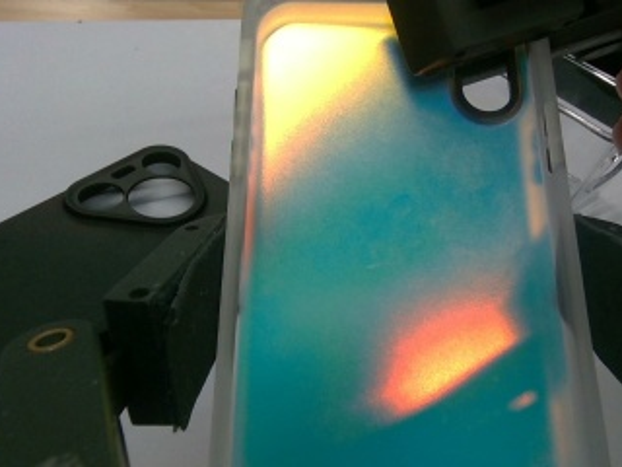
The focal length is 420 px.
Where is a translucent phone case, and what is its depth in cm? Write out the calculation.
Position in the image: (403, 355)
Edge pixels: (229, 233), (571, 234)
Size in pixels = sqrt((571 - 229)^2 + (234 - 233)^2) = 342 px
Physical size: about 6.6 cm
Distance from the camera = focal length * physical size / size in pixels = 420 * 6.6 / 342 = 8.1 cm
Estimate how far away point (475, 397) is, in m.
0.074
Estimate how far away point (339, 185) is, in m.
0.083
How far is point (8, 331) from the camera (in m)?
0.139
